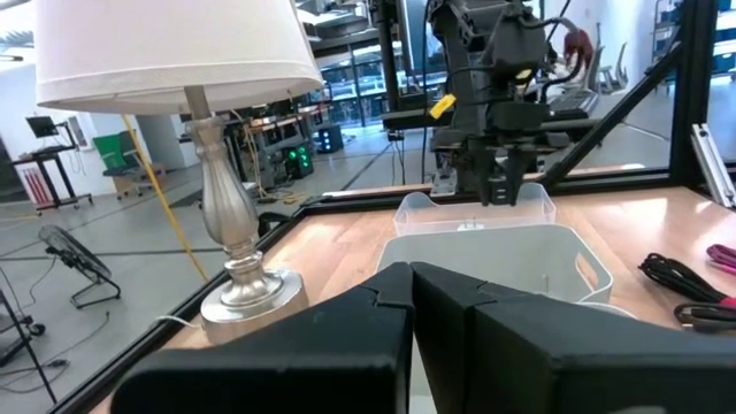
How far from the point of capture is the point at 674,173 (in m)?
0.665

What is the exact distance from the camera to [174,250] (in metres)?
3.271

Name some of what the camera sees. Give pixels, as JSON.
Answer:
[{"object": "clear bin", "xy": [472, 213]}]

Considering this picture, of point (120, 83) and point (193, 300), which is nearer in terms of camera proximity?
point (120, 83)

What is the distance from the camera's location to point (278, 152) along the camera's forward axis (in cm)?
457.2

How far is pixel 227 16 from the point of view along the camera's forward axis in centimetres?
30.3

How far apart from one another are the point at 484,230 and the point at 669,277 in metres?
0.191

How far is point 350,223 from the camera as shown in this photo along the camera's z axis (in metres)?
0.761

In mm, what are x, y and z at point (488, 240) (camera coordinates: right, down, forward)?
(133, 34, 422)

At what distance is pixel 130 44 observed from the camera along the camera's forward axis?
0.913ft

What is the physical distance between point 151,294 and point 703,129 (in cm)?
294.5

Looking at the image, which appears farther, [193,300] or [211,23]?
[193,300]

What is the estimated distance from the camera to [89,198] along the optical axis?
17.366ft

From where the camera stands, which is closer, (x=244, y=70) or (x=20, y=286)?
(x=244, y=70)

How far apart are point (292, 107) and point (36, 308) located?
322.6 centimetres

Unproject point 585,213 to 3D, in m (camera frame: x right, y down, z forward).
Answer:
(0.362, 0.004, 0.623)

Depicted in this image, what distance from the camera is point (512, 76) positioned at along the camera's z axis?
1.520 feet

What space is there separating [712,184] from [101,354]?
8.479ft
